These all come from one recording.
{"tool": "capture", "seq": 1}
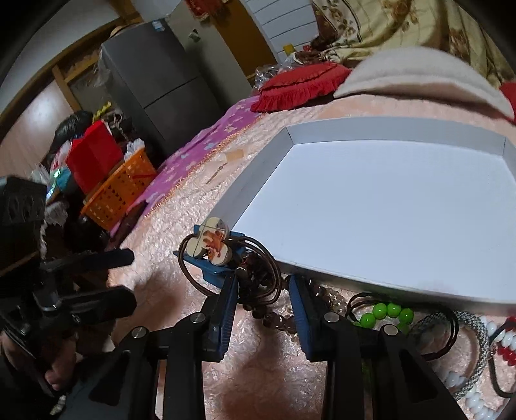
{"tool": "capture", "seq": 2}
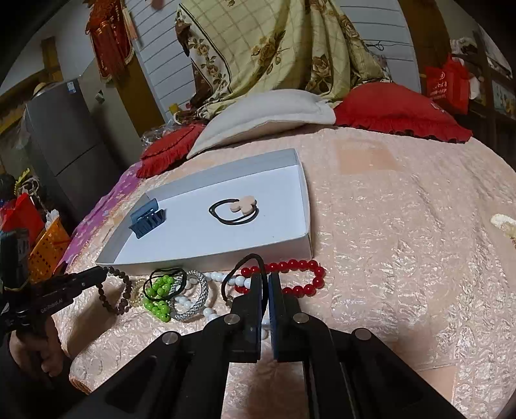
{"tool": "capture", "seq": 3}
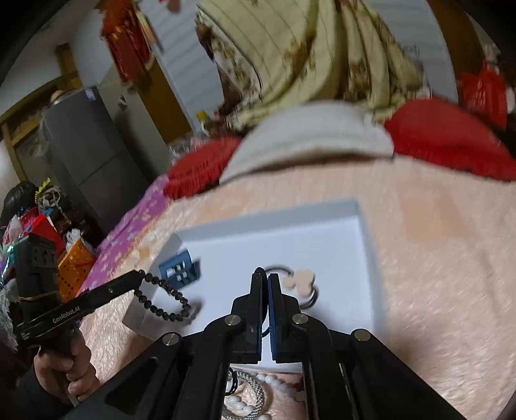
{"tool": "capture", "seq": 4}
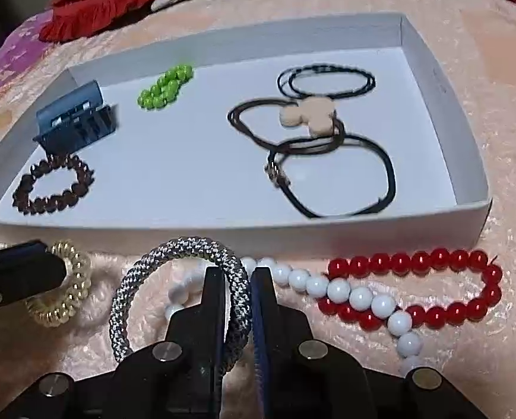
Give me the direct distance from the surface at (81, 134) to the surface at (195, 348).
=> 9.3 in
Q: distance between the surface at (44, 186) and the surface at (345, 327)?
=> 9.2 in
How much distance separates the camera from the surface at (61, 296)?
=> 5.8 in
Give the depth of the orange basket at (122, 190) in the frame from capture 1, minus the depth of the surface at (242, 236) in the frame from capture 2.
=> 11.4 in
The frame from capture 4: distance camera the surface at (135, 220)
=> 7.9 in
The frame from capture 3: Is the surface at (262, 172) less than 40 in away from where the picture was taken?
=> Yes
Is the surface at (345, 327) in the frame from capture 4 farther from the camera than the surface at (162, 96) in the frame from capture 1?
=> No
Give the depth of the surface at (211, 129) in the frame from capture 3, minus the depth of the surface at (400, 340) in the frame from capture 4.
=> 32.6 in
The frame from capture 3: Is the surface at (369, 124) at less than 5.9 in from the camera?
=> No
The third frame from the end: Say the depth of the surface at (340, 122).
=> 16.2 in
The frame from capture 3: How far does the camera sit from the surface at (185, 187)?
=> 22.2 in
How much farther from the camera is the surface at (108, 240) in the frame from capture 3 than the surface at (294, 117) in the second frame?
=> 10.7 in
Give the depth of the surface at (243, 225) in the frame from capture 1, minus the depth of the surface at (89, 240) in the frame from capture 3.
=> -32.7 in
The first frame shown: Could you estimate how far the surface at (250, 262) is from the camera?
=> 4.6 in
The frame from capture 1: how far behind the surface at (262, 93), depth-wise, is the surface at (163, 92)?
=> 19.2 in
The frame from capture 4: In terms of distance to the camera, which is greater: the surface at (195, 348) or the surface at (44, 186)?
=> The surface at (44, 186)
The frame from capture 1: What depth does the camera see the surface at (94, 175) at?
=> 17.7 in
